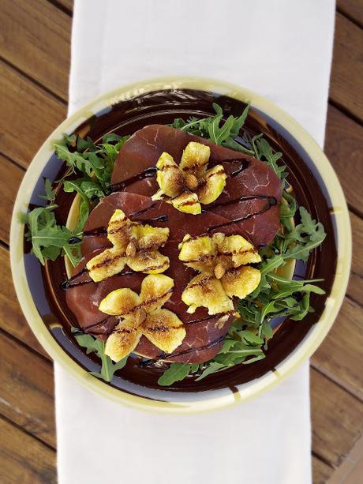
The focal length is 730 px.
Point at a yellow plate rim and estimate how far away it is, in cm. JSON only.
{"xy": [292, 356], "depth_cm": 61.3}
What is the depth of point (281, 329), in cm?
62.4
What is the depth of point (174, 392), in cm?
61.6
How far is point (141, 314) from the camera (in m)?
0.566
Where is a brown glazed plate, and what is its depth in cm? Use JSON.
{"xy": [306, 191], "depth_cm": 61.1}
